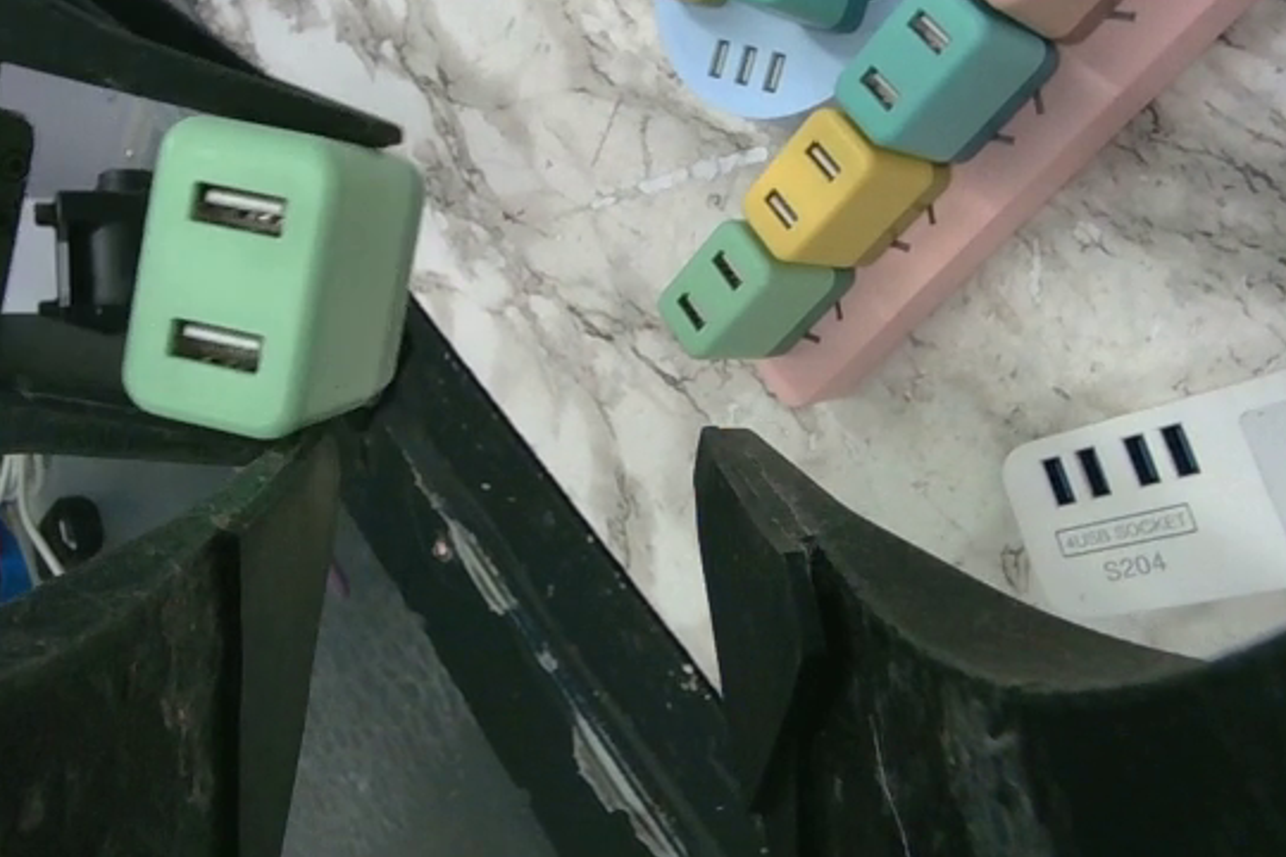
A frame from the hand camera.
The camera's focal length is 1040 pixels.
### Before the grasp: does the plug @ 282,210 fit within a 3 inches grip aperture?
Yes

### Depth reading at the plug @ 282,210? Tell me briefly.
Roughly 5.2 inches from the viewpoint.

